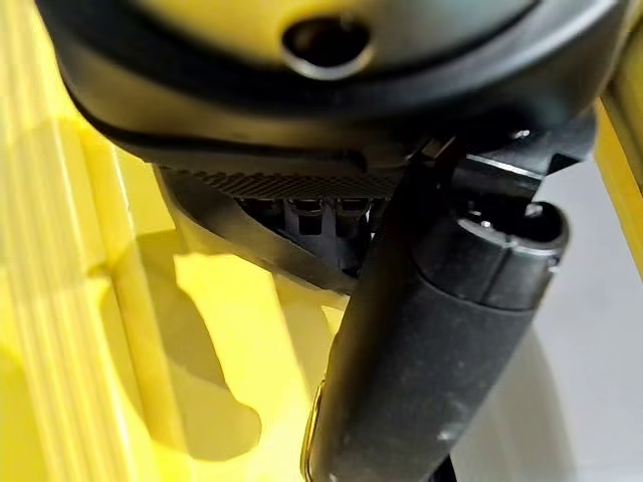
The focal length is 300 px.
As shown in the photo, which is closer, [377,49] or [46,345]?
[377,49]

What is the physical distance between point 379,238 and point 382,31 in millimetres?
36

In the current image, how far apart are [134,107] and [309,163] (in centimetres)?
3.1

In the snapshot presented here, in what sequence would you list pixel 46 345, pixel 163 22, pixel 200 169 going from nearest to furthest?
1. pixel 163 22
2. pixel 200 169
3. pixel 46 345

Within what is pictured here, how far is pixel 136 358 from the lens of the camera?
0.340 feet

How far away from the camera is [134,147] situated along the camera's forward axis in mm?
60

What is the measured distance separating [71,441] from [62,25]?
0.12 m

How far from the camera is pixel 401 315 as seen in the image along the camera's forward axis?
0.06 m

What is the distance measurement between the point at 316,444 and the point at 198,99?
0.264 ft

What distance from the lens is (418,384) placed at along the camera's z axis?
0.208 feet

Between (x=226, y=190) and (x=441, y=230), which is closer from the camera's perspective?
(x=441, y=230)

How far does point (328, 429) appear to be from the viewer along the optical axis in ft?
0.24

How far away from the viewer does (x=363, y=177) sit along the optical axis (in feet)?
0.22

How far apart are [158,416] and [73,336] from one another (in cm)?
3.8

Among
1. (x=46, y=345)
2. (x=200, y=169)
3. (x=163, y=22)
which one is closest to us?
(x=163, y=22)

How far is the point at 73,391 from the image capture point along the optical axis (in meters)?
0.10

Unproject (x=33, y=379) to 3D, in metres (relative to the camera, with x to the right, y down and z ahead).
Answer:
(-0.101, 0.042, 0.101)

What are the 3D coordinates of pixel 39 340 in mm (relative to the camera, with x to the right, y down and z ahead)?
(-97, 29, 100)

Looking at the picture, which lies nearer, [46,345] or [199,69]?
[199,69]

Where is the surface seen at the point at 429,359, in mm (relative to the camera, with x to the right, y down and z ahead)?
(19, 22, 62)

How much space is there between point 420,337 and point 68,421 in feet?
0.38

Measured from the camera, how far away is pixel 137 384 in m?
0.10

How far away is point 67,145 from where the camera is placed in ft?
0.33
